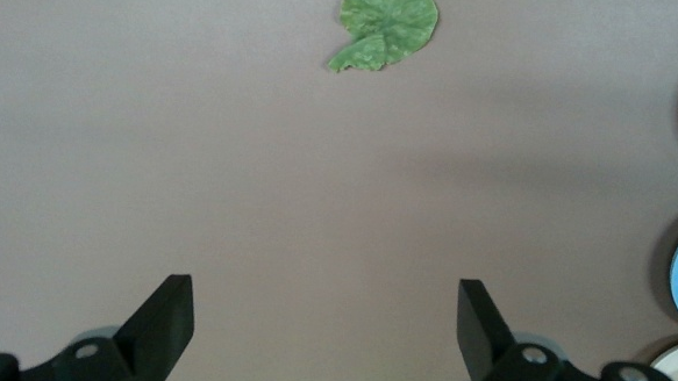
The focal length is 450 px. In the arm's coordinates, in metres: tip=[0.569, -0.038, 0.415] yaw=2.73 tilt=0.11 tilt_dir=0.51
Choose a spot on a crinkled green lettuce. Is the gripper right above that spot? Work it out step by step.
Crinkled green lettuce: pixel (389, 15)
Where the gripper would land: (368, 121)
Error right in the picture ≈ 0.026 m
Error up in the picture ≈ 0.130 m
Picture right, in the arm's axes = (cos(yaw), sin(yaw)) = (cos(2.73), sin(2.73)) = (-0.916, 0.400)
Picture up, in the arm's axes = (-sin(yaw), cos(yaw)) = (-0.400, -0.916)
Move = error right × picture right + error up × picture up = 0.026 × (-0.916, 0.400) + 0.130 × (-0.400, -0.916) = (-0.076, -0.109) m
Target = tip + move = (0.569, -0.038) + (-0.076, -0.109) = (0.493, -0.147) m
Distance to move = √((-0.076)² + (-0.109)²) = 0.133 m
Lined up (within 0.02 m)? 0.133 ≥ 0.02, so no
